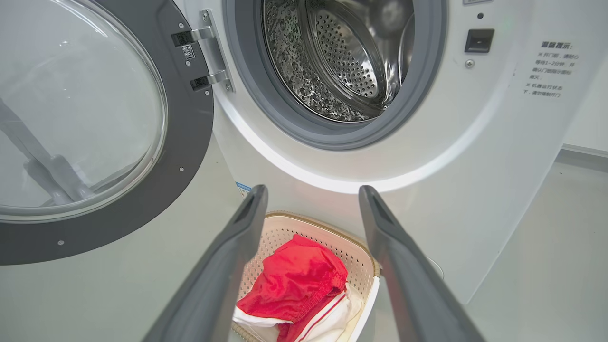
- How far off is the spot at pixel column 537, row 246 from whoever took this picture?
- 0.522 m.
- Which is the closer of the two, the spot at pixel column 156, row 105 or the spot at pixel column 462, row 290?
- The spot at pixel column 156, row 105.
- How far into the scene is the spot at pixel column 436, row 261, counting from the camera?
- 0.405 m.
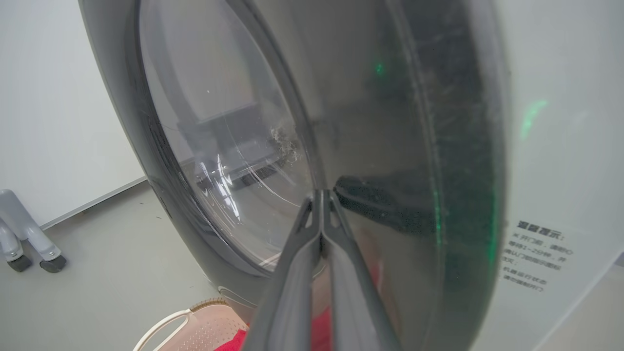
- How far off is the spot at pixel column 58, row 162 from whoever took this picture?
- 0.816 m.
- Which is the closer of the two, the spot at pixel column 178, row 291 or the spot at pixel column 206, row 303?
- The spot at pixel column 206, row 303.
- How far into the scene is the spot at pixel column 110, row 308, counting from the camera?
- 0.587 m.
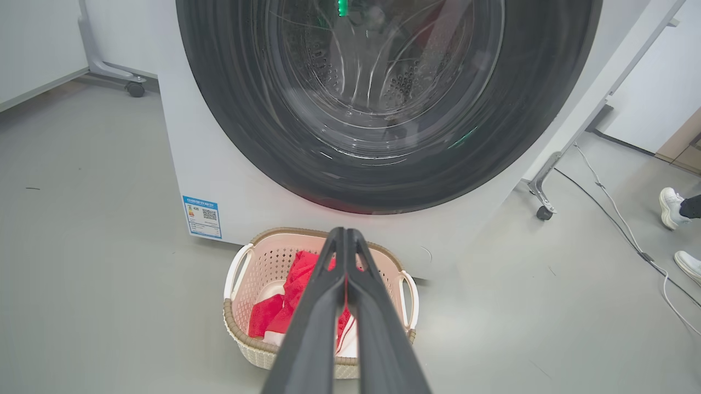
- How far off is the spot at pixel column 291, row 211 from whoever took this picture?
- 0.503 m.
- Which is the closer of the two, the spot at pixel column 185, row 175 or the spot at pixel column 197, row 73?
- The spot at pixel column 197, row 73.
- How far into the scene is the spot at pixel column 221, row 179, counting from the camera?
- 0.473 m.
